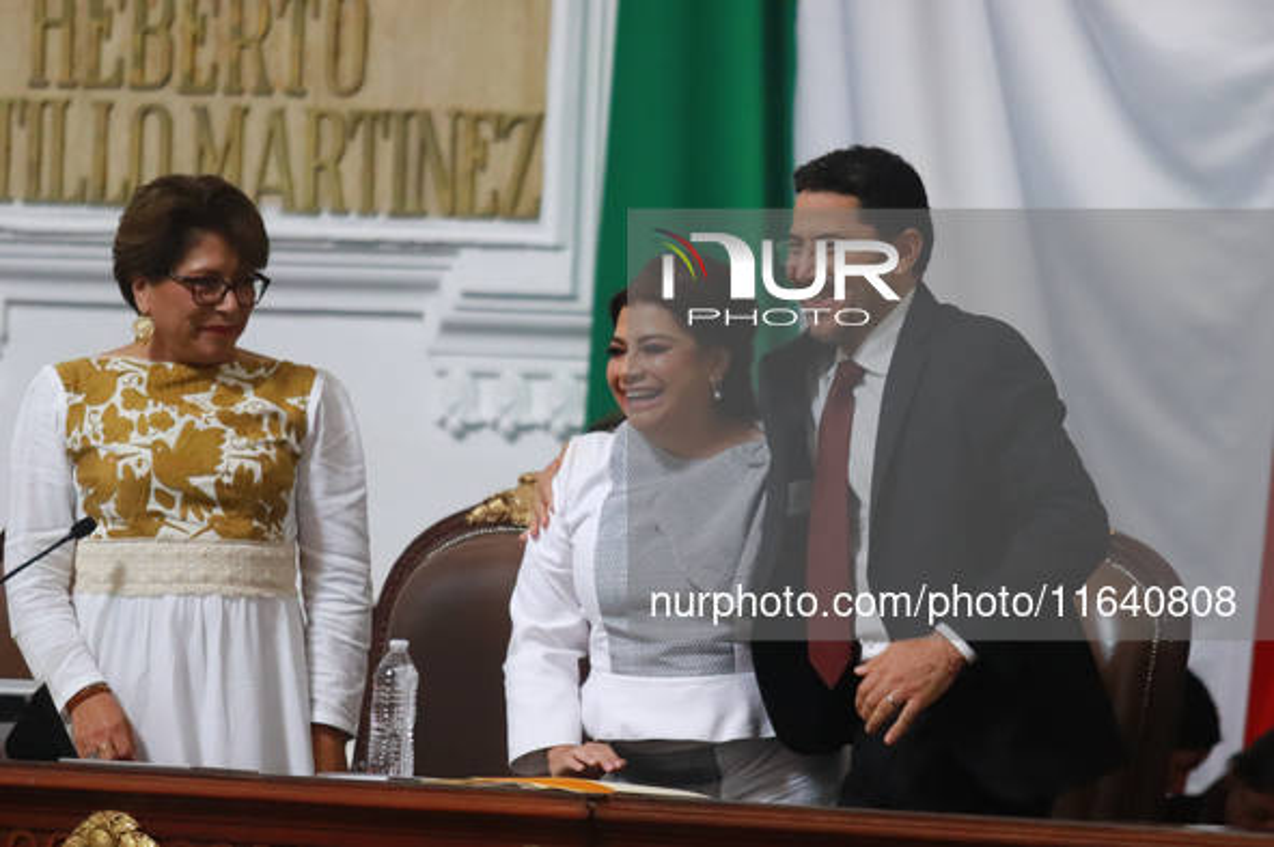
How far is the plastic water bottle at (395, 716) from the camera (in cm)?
1257.3
